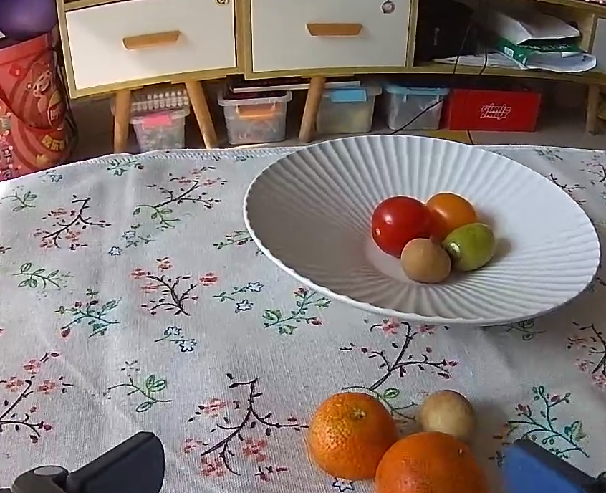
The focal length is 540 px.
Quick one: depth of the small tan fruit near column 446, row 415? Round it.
~21 cm.

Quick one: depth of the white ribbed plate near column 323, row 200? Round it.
~35 cm.

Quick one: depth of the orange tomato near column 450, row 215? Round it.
~32 cm.

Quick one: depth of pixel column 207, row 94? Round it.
~121 cm.

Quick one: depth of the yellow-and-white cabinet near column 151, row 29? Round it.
~104 cm.

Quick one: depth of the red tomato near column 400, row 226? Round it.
~31 cm.

